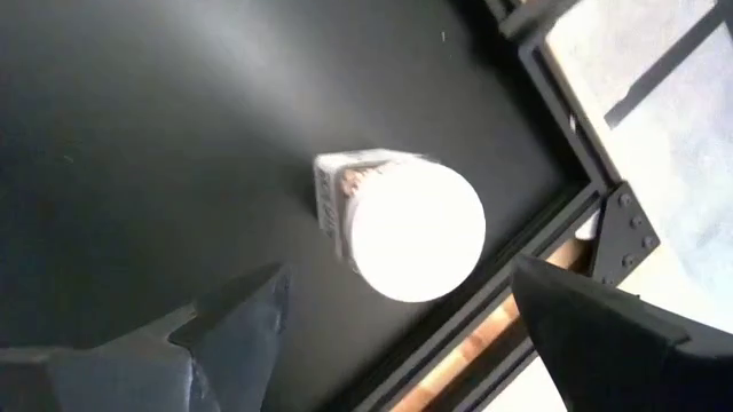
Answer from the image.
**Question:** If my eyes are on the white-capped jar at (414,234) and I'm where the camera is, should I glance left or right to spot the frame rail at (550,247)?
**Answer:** right

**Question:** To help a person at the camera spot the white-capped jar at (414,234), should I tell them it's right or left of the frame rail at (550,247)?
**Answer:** left

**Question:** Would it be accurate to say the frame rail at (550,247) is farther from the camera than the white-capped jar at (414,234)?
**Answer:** yes

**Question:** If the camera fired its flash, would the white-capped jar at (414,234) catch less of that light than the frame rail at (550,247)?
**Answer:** no

